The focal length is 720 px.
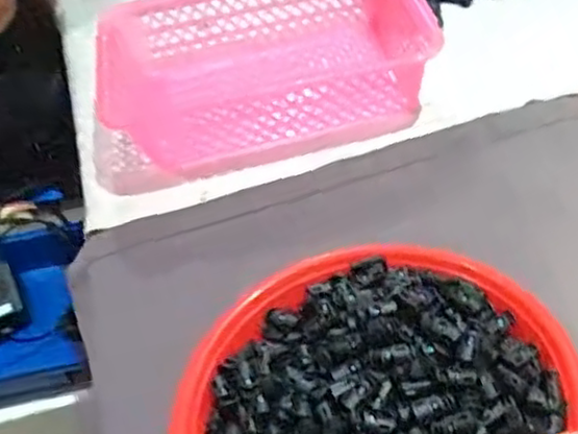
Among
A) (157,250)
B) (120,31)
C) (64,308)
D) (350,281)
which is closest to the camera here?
(350,281)

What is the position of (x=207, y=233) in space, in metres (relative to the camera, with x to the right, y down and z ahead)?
(-0.068, 0.014, 0.622)

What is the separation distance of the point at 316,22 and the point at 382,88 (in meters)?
0.20

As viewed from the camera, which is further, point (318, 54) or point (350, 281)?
point (318, 54)

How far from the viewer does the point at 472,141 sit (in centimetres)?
61.9

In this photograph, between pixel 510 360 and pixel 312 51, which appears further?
pixel 312 51

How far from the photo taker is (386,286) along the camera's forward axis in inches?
20.02

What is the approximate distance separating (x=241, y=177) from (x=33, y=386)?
1.473ft

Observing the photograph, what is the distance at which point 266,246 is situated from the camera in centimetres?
62.2

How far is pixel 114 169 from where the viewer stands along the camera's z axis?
71.1 cm

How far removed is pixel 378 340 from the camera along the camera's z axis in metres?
0.47

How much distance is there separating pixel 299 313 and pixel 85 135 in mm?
363

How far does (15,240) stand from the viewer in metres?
1.07

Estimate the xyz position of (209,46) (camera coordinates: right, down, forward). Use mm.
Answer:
(-85, -186, 810)

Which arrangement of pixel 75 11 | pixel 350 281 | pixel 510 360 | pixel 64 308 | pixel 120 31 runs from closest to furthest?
pixel 510 360, pixel 350 281, pixel 120 31, pixel 64 308, pixel 75 11

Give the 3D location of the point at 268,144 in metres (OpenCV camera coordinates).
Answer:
(-0.019, -0.068, 0.689)

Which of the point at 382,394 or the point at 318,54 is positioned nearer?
the point at 382,394

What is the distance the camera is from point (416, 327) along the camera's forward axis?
0.47 meters

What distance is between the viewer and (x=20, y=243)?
106.8 centimetres

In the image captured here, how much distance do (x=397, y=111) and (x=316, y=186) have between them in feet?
0.41

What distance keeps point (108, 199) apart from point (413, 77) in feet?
0.98

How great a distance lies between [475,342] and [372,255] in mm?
113

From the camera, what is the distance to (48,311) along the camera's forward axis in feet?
3.20
